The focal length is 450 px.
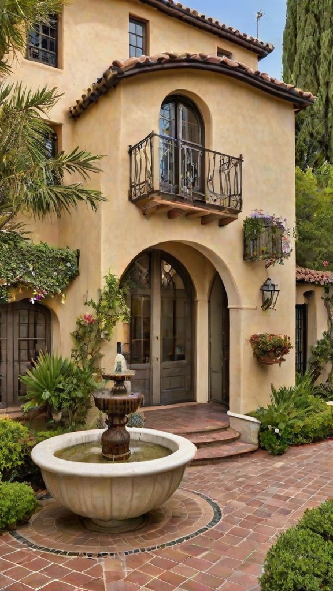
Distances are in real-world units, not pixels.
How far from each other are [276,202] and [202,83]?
3.07 m

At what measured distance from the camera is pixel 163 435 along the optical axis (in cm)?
607

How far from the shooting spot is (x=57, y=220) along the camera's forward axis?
9.87 m

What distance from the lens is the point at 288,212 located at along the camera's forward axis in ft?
35.1

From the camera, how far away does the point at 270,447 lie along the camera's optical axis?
28.2ft

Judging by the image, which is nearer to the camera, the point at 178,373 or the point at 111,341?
the point at 111,341

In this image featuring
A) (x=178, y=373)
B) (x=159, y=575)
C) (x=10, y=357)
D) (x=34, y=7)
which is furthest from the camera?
(x=178, y=373)

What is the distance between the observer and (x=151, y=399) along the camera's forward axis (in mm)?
10438

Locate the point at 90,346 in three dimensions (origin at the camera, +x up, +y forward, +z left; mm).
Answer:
(-914, 8141, 1373)

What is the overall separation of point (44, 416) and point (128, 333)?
2715 mm

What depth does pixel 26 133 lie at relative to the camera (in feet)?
22.5

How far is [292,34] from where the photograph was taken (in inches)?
858

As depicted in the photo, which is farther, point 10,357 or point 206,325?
point 206,325

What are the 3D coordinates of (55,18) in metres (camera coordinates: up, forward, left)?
(6.27, 10.19, 2.52)

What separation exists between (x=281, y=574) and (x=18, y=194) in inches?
223

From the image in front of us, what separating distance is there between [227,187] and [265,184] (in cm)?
122

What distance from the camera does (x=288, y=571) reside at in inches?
131

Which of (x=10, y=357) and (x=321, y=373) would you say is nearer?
(x=10, y=357)

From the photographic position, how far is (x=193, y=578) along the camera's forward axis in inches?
169

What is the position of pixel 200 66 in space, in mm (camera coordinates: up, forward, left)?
(4529, 8906, -668)

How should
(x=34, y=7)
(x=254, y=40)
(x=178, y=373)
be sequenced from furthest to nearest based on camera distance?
(x=254, y=40)
(x=178, y=373)
(x=34, y=7)

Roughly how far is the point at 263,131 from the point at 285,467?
716cm

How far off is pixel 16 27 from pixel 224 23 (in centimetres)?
745
